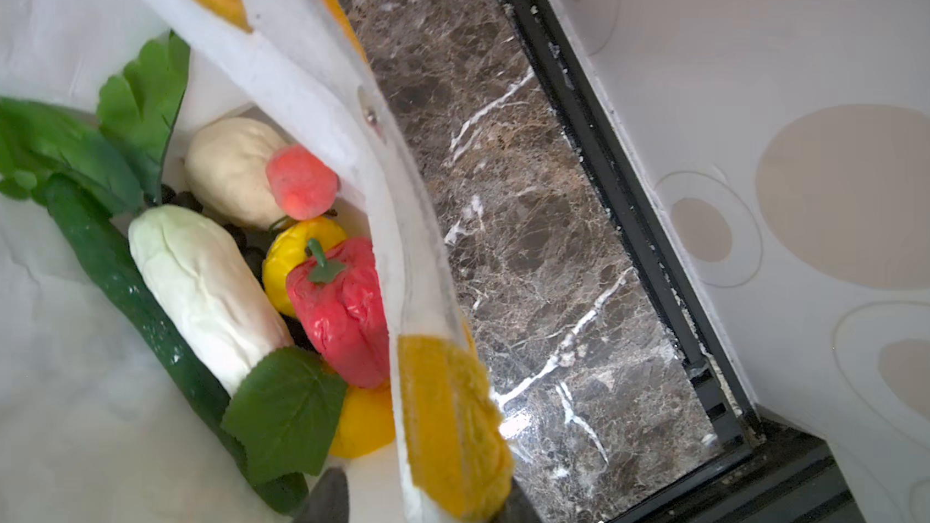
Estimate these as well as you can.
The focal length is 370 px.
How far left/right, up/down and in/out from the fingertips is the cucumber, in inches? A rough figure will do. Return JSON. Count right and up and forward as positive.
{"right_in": -7, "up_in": 0, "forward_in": 5}
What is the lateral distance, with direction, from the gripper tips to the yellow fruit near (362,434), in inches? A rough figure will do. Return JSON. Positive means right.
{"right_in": -1}
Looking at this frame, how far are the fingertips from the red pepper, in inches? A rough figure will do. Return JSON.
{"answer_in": 4}
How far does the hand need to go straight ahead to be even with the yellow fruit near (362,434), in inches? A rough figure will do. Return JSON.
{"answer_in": 4}
